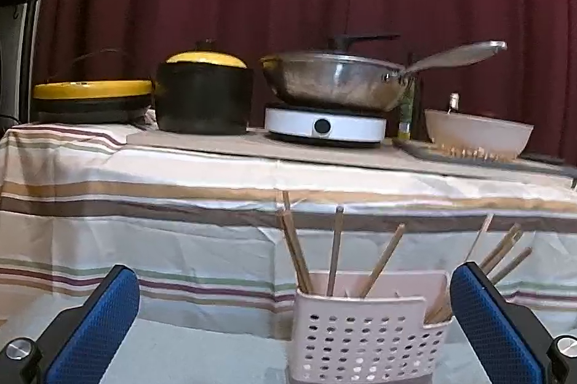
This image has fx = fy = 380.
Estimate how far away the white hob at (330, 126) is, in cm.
76.0
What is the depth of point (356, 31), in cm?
104.9
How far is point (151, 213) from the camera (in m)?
0.597
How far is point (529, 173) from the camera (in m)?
0.647
